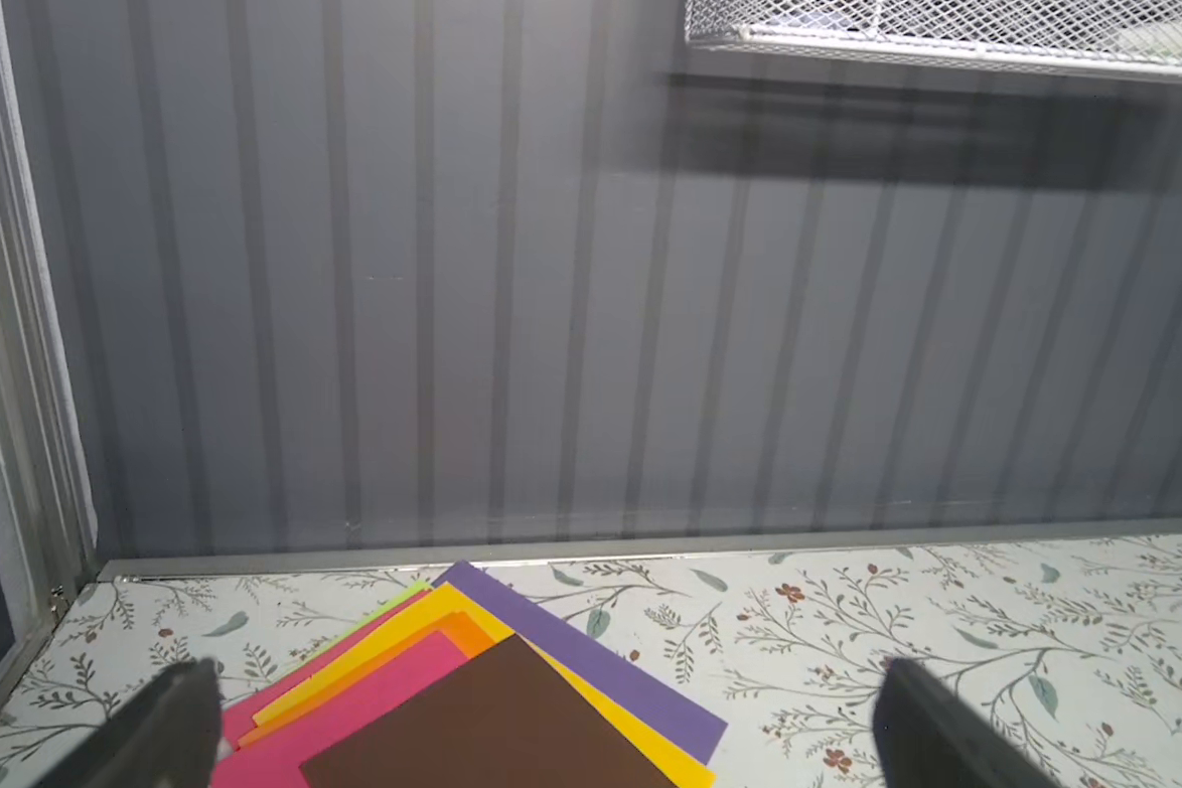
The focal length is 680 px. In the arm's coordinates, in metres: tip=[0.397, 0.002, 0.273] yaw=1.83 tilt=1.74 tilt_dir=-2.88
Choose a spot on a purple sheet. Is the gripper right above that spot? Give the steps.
Purple sheet: pixel (690, 727)
Where the gripper would land: below the picture
Offset right in the picture ~ 0.104 m
Offset up in the picture ~ 0.233 m
Picture right, in the arm's axes = (cos(yaw), sin(yaw)) = (cos(1.83), sin(1.83)) = (-0.256, 0.967)
Picture up, in the arm's axes = (-sin(yaw), cos(yaw)) = (-0.967, -0.256)
Move = offset right * picture right + offset up * picture up = 0.104 * (-0.256, 0.967) + 0.233 * (-0.967, -0.256) = (-0.252, 0.041) m
New position = tip + move = (0.397, 0.002) + (-0.252, 0.041) = (0.145, 0.043) m
Length of the move = sqrt((-0.252)**2 + 0.041**2) = 0.255 m
Lined up (within 0.02 m)? 0.255 >= 0.02, so no
